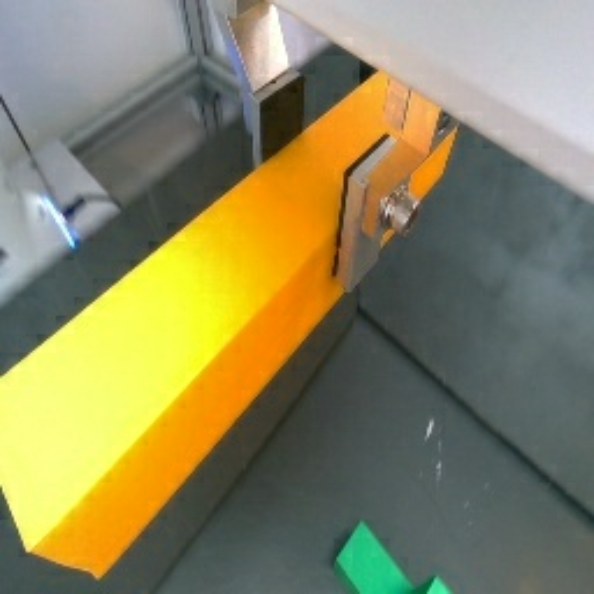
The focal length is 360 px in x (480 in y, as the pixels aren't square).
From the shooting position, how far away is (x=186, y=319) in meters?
0.110

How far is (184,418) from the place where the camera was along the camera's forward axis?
108mm

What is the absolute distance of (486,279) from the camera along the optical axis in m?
0.352

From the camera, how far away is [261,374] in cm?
13.6

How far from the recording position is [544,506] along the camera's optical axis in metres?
0.331

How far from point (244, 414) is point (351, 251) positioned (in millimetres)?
244

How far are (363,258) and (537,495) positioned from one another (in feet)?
1.062

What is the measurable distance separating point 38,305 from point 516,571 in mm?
413

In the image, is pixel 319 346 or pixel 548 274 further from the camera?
pixel 319 346

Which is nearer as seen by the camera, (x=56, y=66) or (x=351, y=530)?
(x=351, y=530)

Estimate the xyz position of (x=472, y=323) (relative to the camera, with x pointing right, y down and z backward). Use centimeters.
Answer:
(18.5, 1.8, -36.7)

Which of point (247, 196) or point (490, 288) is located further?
point (490, 288)

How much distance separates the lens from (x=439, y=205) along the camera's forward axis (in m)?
0.352

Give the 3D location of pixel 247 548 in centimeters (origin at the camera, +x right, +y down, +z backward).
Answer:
(-3.8, 16.6, -32.2)

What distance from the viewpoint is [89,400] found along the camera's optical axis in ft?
0.321

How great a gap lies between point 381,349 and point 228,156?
0.227 meters

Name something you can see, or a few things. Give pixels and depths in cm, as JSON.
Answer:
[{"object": "green block", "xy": [384, 567], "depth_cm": 27.3}, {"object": "dark floor", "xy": [500, 349], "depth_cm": 35.6}]

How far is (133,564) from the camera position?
292 millimetres
